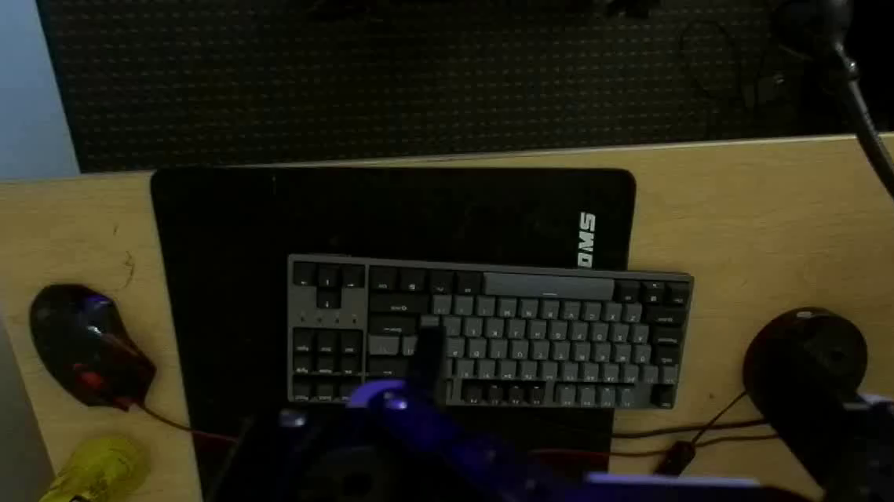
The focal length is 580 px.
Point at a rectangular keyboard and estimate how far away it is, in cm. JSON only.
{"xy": [563, 334], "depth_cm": 53.5}
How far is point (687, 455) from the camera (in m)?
0.599
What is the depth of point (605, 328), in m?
0.540
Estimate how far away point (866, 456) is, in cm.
9.3
